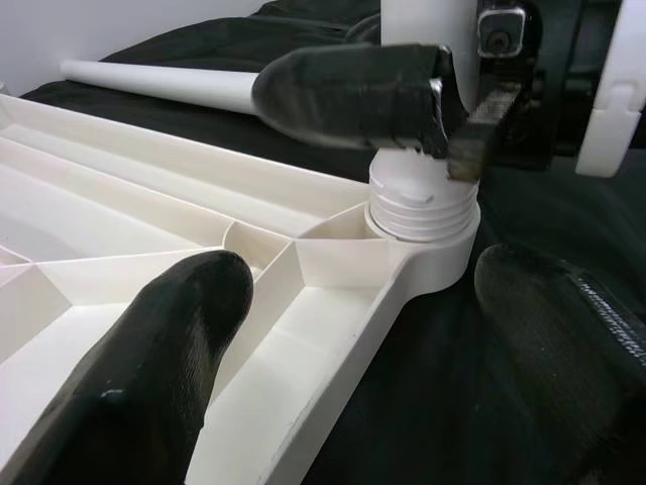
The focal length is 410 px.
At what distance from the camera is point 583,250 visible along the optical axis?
0.681 ft

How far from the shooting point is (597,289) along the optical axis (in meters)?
0.07

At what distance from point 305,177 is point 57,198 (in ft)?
0.59

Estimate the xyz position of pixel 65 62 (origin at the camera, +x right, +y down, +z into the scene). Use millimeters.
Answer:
(-299, -205, 469)

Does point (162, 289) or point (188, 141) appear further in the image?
point (188, 141)

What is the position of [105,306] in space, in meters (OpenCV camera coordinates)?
(-0.111, 0.033, 0.206)

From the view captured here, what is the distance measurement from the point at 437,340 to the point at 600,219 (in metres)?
0.12

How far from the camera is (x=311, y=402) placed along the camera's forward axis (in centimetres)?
12.9

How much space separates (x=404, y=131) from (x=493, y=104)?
2.5 cm

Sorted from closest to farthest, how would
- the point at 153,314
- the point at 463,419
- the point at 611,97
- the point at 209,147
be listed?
the point at 153,314 < the point at 611,97 < the point at 463,419 < the point at 209,147

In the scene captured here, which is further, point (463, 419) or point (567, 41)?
point (463, 419)

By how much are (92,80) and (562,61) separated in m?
0.46

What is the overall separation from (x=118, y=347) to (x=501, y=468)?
0.447ft

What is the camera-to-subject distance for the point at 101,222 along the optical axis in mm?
253

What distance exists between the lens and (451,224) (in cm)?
16.7

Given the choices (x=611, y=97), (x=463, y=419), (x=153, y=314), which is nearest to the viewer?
(x=153, y=314)

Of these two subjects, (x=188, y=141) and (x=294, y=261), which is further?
(x=188, y=141)

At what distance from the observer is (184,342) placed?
0.216 feet

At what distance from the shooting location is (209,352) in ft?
0.25

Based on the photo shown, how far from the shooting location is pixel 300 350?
0.17 m

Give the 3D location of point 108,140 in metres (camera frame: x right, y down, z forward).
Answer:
(-0.152, -0.070, 0.287)

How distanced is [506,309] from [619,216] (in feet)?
0.60

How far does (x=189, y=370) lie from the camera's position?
67 mm
